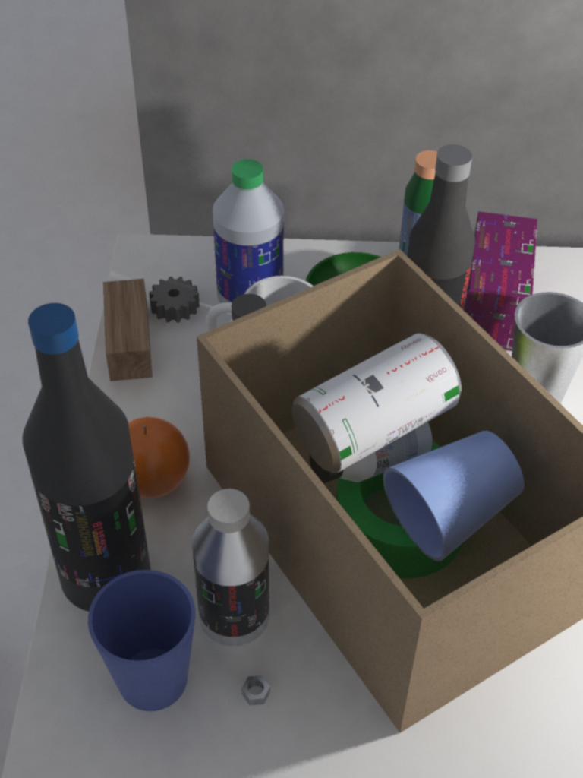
What is the distance between the surface at 320,122 and the bottle at 81,465, measured point to point in metres? Digits only.
0.760
How far away from the viewer does the can at 376,402 sit in metres? Digits only.
0.838
What's the front-to-back distance from the surface at 370,439 to the box at 500,273, relative to the camera in metres? Digits only.
0.237
Which is nearer in depth, the bottle at 81,465 or the surface at 329,485?
bottle at 81,465
